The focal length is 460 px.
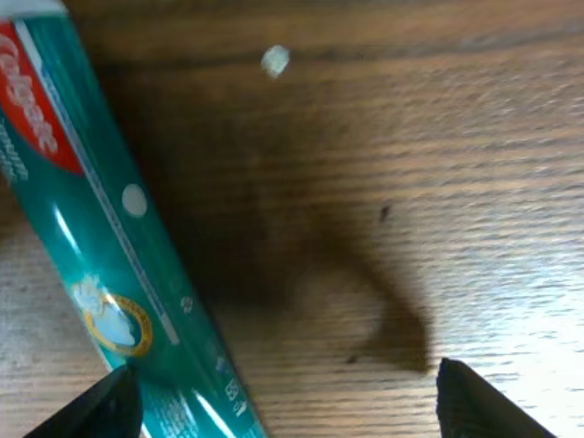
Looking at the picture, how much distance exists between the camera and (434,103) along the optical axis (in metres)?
0.091

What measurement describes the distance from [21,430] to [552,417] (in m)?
0.132

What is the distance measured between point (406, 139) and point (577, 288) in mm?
49

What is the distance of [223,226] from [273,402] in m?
0.045

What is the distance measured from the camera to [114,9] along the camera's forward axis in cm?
8.9

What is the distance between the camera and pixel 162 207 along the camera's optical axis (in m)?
0.099

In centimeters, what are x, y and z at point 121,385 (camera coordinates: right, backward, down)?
(-3.2, -8.3, 3.1)

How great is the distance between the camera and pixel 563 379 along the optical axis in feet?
0.340

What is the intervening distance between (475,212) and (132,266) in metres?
0.070

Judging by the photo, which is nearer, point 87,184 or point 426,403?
point 87,184

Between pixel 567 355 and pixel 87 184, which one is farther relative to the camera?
pixel 567 355

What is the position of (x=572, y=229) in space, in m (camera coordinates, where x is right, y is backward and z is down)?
(0.058, -0.095, 0.002)

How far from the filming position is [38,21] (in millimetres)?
74

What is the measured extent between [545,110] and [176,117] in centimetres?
7.3

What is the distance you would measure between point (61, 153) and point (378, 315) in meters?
0.072

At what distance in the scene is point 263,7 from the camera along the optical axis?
0.288 feet

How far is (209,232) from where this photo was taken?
10.0cm

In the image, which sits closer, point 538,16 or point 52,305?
point 538,16

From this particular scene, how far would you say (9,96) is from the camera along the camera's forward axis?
74 mm

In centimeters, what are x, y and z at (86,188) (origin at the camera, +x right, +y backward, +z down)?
(-3.7, -8.1, -0.5)

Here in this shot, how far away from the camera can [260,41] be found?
0.293 feet
